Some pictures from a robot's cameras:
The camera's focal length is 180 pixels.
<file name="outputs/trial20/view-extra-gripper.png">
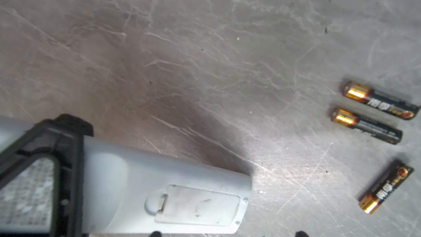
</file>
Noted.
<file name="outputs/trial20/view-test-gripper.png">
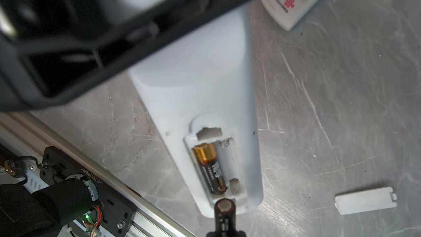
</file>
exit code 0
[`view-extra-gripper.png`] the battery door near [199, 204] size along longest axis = 6.9 cm
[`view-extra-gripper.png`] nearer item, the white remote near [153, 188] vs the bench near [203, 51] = The white remote
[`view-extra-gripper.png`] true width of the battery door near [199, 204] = 2.6 cm
